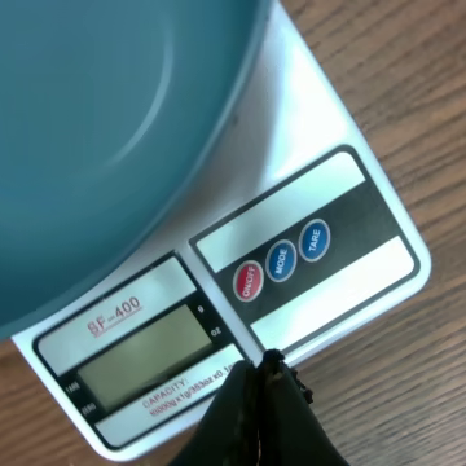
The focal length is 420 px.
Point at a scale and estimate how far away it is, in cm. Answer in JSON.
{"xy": [285, 254], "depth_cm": 15.5}
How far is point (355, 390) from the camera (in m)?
0.174
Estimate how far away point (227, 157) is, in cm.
15.1
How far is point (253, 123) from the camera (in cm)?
15.0
